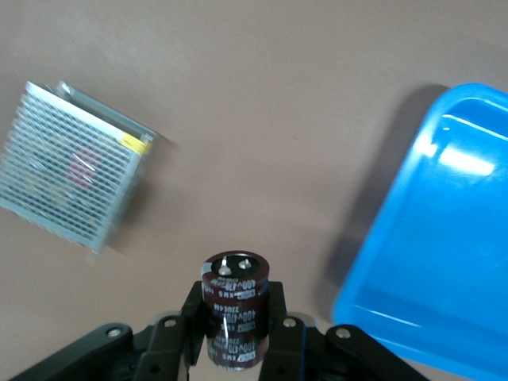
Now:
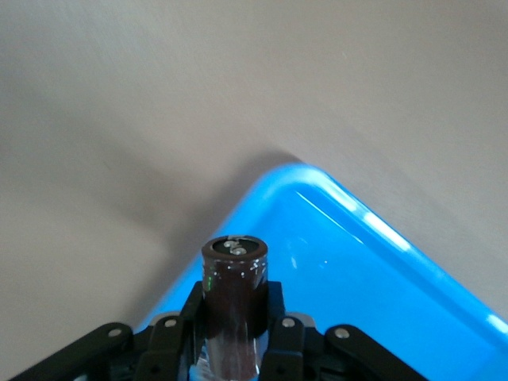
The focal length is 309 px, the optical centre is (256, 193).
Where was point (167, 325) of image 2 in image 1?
on the gripper
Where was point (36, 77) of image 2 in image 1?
[230, 82]
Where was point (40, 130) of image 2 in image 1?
[240, 121]
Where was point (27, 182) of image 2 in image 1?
[237, 164]
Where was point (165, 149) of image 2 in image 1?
[333, 109]
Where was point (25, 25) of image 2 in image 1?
[217, 47]
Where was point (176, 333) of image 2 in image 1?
on the gripper
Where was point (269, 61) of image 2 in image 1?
[402, 11]
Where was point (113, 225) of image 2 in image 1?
[305, 180]
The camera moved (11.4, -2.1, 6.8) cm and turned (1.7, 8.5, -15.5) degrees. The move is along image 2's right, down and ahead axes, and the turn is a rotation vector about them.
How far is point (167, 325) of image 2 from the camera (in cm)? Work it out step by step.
Same point in image 1: it moves with the camera, so can't triangulate
Depth: about 11.7 cm
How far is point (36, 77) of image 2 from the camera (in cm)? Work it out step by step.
Same point in image 1: (230, 82)
Lens distortion: small
Without the rotation = (230, 82) rotated by (-1.7, -8.5, 15.5) degrees = (214, 81)
Disparity in x = 214 - 36 = 178 px
Pixels from centre = 214 - 256 = -42 px
Depth = (focal length * move right - pixels from centre * move ahead) / disparity = (309 * 11.4 - (-42) * 6.8) / 178 = (3522.6 - (-285.6)) / 178 = 3808.2 / 178 = 21.4 cm
